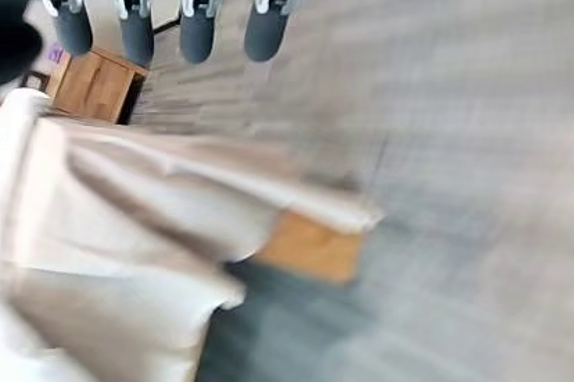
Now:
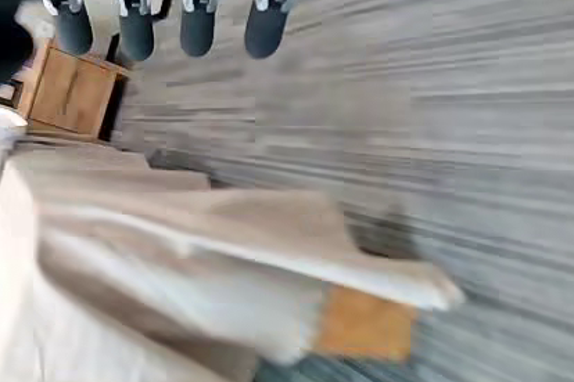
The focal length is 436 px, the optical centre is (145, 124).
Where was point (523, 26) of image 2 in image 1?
[453, 27]
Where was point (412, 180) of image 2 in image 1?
[364, 147]
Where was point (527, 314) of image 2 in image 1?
[435, 239]
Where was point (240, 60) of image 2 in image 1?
[242, 60]
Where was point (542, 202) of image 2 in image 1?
[453, 156]
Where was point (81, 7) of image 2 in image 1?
on the gripper
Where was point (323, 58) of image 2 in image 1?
[308, 56]
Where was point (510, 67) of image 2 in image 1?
[441, 57]
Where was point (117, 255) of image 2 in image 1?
[126, 163]
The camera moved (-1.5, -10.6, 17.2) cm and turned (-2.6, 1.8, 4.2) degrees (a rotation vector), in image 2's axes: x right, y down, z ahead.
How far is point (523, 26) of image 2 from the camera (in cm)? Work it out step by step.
Match in image 1: (453, 27)
Lens distortion: small
Corrected for the turn = (453, 27) rotated by (2.6, -1.8, -4.2) degrees = (428, -13)
Shift in x = 428 - 523 = -95 px
Pixels from centre = 428 - 145 = 283 px
Depth = (focal length * move right - pixels from centre * move ahead) / shift = (436 * (-1.5) - 283 * 17.2) / (-95) = (-654 - 4867.6) / (-95) = -5521.6 / (-95) = 58.1 cm
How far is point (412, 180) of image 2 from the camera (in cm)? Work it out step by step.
Match in image 1: (364, 147)
Lens distortion: small
Corrected for the turn = (364, 147) rotated by (2.6, -1.8, -4.2) degrees = (347, 112)
Shift in y = 112 - 180 = -68 px
Pixels from centre = 112 - 124 = -12 px
Depth = (focal length * move down - pixels from centre * move ahead) / shift = (436 * (-10.6) - (-12) * 17.2) / (-68) = (-4621.6 - (-206.4)) / (-68) = -4415.2 / (-68) = 64.9 cm
